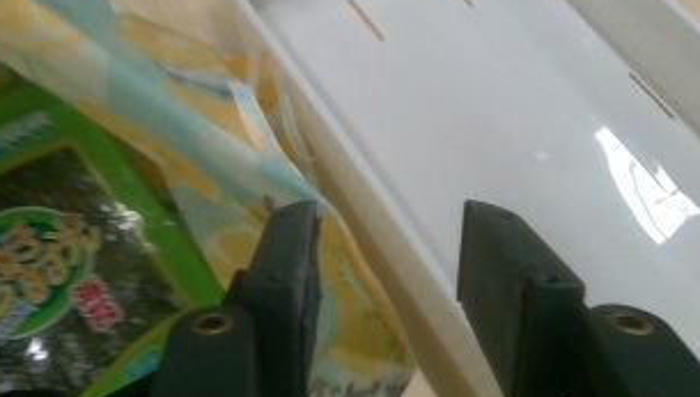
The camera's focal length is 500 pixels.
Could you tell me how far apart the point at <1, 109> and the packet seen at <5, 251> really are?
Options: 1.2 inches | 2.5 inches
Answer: 2.5 inches
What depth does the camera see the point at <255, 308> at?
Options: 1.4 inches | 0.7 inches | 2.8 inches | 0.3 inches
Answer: 2.8 inches
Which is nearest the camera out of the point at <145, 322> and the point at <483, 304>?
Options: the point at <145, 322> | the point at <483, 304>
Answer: the point at <483, 304>
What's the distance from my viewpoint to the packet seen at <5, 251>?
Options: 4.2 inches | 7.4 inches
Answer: 7.4 inches
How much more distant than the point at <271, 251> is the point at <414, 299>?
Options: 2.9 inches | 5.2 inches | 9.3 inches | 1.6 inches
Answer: 5.2 inches
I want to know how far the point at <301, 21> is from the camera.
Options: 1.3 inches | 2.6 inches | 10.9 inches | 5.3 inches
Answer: 10.9 inches
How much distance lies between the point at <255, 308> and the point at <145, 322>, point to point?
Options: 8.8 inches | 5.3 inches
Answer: 5.3 inches
